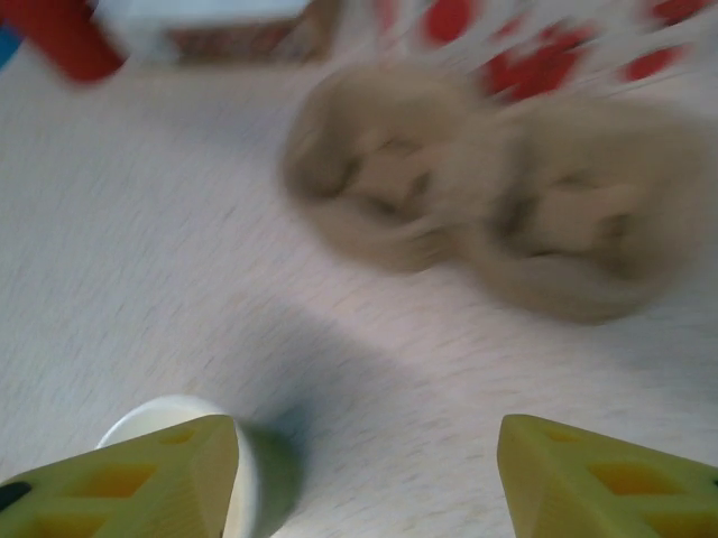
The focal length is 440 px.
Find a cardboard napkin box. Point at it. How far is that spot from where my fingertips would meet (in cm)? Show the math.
Where the fingertips would meet: pixel (367, 436), depth ≈ 9.3 cm
Cardboard napkin box: pixel (155, 30), depth ≈ 39.9 cm
Forward = object depth − fingertip depth = 39.9 − 9.3 = 30.6 cm
Right of the fingertips ≈ -19.0 cm
Down from the fingertips ≈ -25.8 cm
Distance = √(forward² + right² + down²) = √(30.6² + (-19.0)² + (-25.8)²) = 44.3 cm
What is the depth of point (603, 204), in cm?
24.4
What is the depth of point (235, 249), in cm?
35.8
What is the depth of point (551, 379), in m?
0.28
